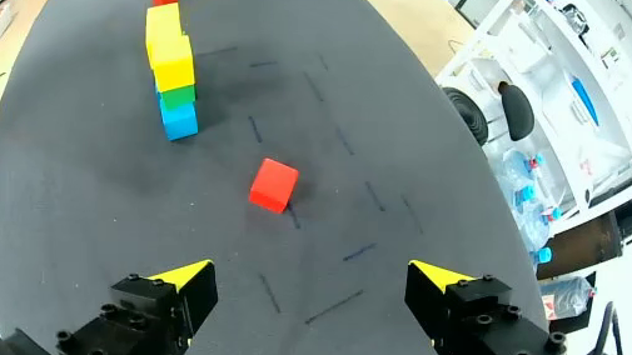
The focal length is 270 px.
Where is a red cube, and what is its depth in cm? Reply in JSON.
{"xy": [272, 188], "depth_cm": 20.2}
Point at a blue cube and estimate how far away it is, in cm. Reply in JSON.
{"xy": [180, 124], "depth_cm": 20.8}
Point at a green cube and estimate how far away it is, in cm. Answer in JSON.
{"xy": [178, 96], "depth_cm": 18.6}
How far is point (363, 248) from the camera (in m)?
0.233
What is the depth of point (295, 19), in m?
0.346
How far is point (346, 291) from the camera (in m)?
0.211
